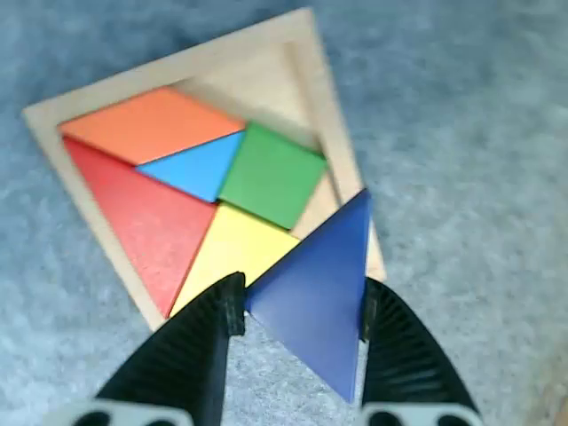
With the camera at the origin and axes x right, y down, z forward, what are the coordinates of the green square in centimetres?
(-0.9, -1.5, 16.9)
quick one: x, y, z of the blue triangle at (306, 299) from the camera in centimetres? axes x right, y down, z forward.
(0.3, 2.4, 11.2)
